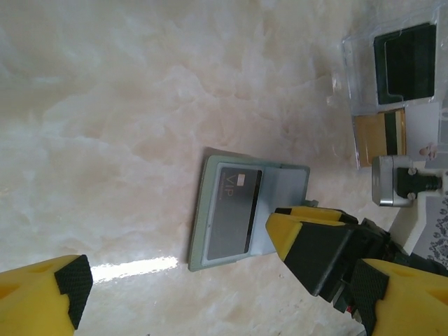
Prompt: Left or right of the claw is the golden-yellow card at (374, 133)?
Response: right

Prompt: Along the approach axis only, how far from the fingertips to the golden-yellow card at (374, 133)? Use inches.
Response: 11.2 in

